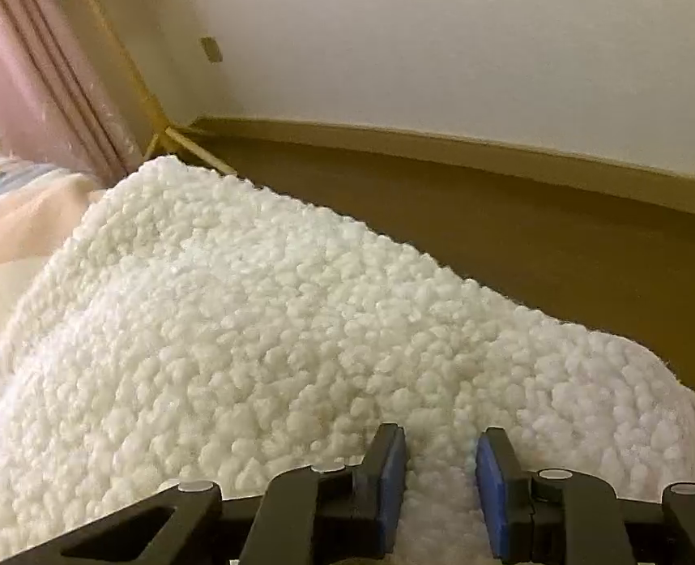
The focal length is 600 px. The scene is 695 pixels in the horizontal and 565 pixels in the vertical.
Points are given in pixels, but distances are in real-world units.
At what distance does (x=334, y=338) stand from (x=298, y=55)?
152.0cm

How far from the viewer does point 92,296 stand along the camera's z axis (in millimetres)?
203

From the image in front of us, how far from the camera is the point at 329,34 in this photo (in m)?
1.406

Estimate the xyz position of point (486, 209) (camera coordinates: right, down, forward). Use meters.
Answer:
(0.289, -0.155, 1.246)

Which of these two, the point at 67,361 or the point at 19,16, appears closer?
the point at 67,361

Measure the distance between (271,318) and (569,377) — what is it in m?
0.081

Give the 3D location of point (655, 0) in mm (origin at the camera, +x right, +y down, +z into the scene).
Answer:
(478, -468, 811)

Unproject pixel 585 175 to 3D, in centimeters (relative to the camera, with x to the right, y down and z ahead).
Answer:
(47.6, -22.3, 115.1)

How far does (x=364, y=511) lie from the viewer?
0.093 m

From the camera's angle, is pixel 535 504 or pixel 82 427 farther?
pixel 82 427

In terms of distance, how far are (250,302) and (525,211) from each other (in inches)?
43.49

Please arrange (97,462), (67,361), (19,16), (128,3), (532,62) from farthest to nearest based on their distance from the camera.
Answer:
(128,3)
(19,16)
(532,62)
(67,361)
(97,462)

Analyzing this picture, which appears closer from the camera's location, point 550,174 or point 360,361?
point 360,361

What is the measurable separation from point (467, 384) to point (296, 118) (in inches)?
66.77

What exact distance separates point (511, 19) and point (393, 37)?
316 mm

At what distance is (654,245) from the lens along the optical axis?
3.267 feet

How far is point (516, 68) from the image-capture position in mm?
1112

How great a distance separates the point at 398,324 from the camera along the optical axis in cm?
16.2

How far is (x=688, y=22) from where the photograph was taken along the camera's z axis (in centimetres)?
79.6

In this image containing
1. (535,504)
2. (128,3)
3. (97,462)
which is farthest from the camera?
(128,3)

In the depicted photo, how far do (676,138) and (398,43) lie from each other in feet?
2.093

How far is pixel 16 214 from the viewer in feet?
1.333

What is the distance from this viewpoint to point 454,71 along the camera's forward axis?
4.034 feet
